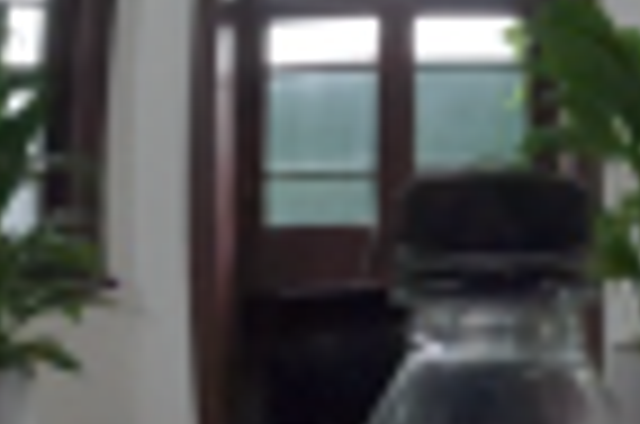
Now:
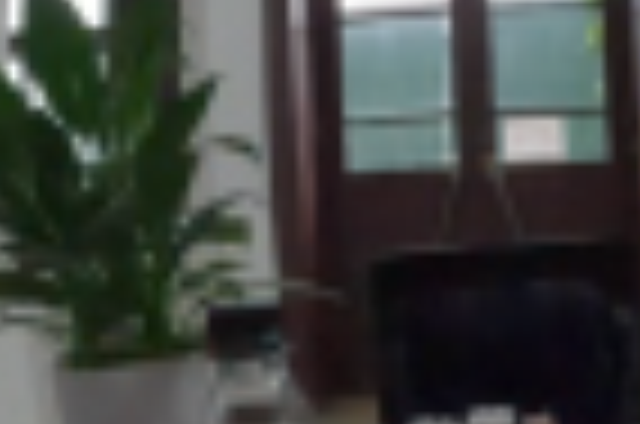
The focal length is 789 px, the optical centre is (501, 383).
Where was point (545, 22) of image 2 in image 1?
[471, 81]
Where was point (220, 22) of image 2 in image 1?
[149, 67]
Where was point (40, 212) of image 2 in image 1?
out of view
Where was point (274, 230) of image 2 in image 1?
[190, 279]
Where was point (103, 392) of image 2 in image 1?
out of view
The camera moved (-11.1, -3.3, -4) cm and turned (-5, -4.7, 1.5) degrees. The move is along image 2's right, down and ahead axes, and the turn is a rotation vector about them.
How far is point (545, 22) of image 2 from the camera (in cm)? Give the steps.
Same point in image 1: (471, 81)
Lens distortion: too large to triangulate
Estimated depth: about 357.9 cm
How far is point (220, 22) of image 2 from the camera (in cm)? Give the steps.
Same point in image 1: (149, 67)
Lens distortion: too large to triangulate
Estimated depth: about 315.8 cm
